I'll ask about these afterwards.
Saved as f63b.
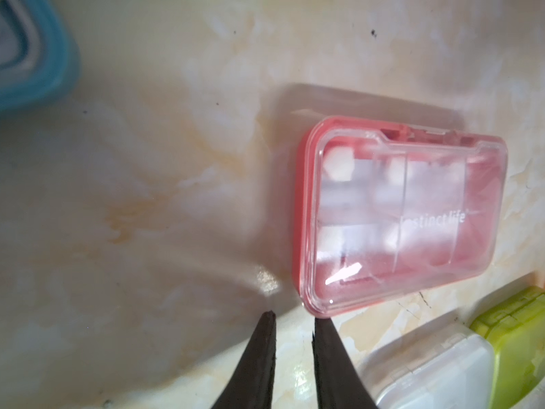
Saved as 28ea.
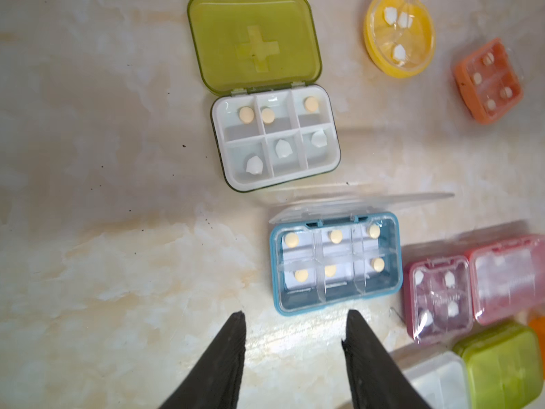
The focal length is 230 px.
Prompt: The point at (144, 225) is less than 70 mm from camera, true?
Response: no

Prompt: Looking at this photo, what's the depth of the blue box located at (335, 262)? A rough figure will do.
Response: 193 mm

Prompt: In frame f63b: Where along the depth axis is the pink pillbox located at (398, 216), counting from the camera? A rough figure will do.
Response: 99 mm

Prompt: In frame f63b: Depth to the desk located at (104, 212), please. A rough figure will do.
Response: 74 mm

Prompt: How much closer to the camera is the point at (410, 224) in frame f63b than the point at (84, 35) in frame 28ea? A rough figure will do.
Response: 64 mm

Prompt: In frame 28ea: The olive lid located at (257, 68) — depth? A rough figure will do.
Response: 184 mm

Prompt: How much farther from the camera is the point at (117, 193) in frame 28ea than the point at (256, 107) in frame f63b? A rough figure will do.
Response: 87 mm

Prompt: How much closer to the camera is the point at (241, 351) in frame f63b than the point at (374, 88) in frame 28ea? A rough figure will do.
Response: 107 mm

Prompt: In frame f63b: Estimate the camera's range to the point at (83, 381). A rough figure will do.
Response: 82 mm

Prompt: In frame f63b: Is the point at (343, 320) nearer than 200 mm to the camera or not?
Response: yes

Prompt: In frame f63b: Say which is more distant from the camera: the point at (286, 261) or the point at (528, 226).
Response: the point at (528, 226)

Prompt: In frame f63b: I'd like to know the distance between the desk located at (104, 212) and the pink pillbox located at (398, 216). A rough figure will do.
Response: 111 mm

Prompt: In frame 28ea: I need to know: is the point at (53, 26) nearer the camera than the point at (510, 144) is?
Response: yes

